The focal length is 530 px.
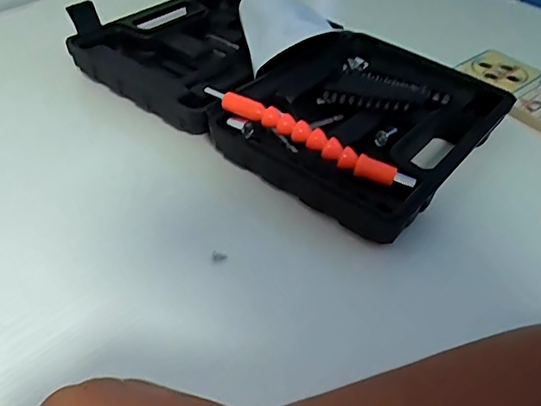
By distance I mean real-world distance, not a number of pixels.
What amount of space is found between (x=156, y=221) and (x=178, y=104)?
3.84 inches

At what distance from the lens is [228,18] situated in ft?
1.896

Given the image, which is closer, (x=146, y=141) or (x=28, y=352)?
(x=28, y=352)

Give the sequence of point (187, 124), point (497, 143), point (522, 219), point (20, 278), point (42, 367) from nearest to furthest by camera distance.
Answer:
point (42, 367)
point (20, 278)
point (187, 124)
point (497, 143)
point (522, 219)

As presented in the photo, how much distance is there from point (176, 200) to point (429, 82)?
0.250 meters

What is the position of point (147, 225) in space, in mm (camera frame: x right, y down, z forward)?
(-84, 16, 364)

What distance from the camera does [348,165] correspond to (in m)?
0.368

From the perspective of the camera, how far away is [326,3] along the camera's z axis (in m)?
1.114

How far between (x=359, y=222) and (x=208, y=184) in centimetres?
11.3

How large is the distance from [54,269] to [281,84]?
0.756 ft

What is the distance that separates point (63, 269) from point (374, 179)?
0.212 m

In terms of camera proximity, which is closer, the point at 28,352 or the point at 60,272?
the point at 28,352

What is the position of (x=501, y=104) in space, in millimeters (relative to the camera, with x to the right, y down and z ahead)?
(197, -84, 451)

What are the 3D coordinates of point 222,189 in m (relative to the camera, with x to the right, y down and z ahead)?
(-0.035, -0.010, 0.383)

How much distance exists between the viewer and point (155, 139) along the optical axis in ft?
1.460

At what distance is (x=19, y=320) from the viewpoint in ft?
0.994

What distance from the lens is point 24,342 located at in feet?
0.963

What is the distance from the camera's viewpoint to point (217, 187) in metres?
0.385

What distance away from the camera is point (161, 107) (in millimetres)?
423

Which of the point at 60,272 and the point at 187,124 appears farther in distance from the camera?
the point at 187,124

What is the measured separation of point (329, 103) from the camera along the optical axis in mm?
448

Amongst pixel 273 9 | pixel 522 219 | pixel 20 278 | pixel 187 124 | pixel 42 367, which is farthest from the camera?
pixel 522 219

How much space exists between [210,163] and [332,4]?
2.652ft
